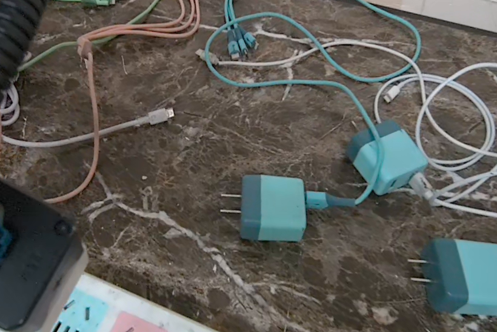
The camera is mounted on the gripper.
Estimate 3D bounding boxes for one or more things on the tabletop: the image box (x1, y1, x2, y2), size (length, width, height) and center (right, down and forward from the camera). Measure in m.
teal charger: [240, 175, 307, 242]; [0.044, 0.041, 0.027]; [0.017, 0.033, 0.306] m
teal charger: [347, 120, 427, 195]; [0.047, 0.042, 0.027]; [0.106, -0.002, 0.339] m

